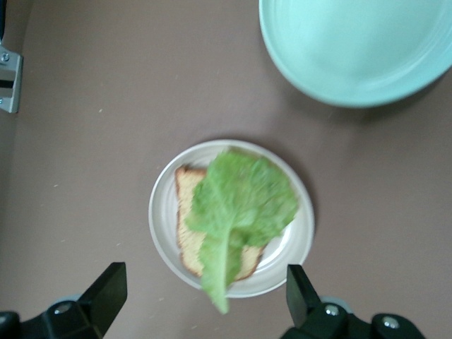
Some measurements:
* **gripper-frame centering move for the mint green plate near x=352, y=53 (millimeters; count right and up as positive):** 139, 165
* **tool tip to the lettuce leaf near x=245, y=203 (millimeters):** 141
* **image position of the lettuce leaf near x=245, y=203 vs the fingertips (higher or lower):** higher
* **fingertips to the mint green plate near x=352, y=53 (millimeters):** 252
